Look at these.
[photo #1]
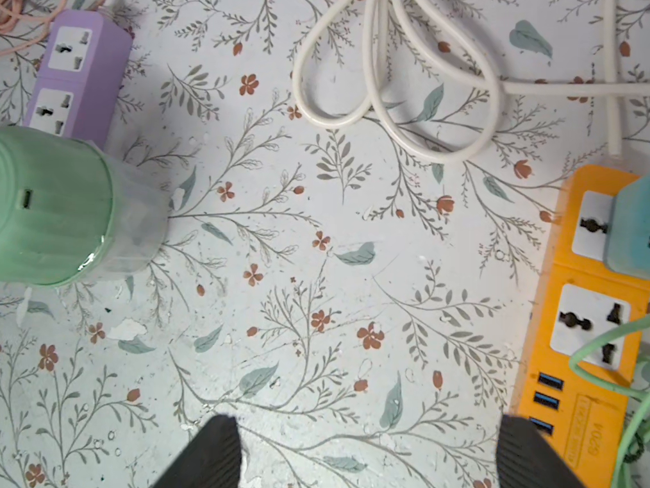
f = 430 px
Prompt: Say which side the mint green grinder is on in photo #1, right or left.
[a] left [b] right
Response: [a] left

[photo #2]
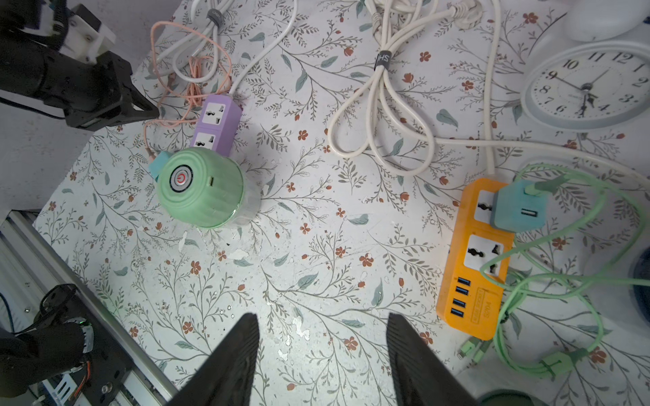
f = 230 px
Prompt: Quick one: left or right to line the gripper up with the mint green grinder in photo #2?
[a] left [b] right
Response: [a] left

